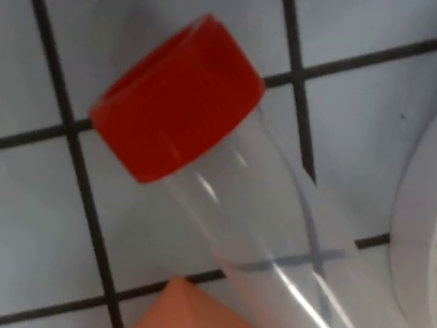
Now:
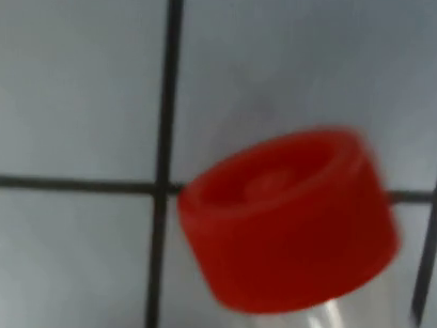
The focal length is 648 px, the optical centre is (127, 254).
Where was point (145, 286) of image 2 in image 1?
[84, 211]
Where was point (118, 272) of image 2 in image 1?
[58, 206]
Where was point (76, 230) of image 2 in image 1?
[13, 180]
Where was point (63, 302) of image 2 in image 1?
[22, 243]
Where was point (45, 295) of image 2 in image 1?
[5, 241]
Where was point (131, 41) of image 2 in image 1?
[9, 13]
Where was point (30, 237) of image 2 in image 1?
out of view
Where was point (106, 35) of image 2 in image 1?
out of view
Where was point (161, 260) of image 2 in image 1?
[89, 185]
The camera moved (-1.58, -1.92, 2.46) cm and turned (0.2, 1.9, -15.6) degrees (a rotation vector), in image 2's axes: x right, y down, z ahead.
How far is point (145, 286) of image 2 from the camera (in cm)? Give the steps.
In image 1: (84, 211)
Lens distortion: small
Without the rotation = (84, 211) rotated by (-0.2, -1.9, 15.6) degrees = (76, 200)
Parallax in y = 200 − 286 = -86 px
Pixels from centre = 200 − 254 = -54 px
Depth = (focal length × move down − pixels from centre × move ahead) / parallax = (648 × (-1.92) − (-54) × 2.46) / (-86) = (-1244.16 − (-132.84)) / (-86) = -1111.32 / (-86) = 12.9 cm
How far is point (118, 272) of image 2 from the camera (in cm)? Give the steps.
In image 1: (58, 206)
Lens distortion: small
Without the rotation = (58, 206) rotated by (-0.2, -1.9, 15.6) degrees = (52, 188)
Parallax in y = 188 − 272 = -84 px
Pixels from centre = 188 − 254 = -66 px
Depth = (focal length × move down − pixels from centre × move ahead) / parallax = (648 × (-1.92) − (-66) × 2.46) / (-84) = (-1244.16 − (-162.36)) / (-84) = -1081.8 / (-84) = 12.9 cm
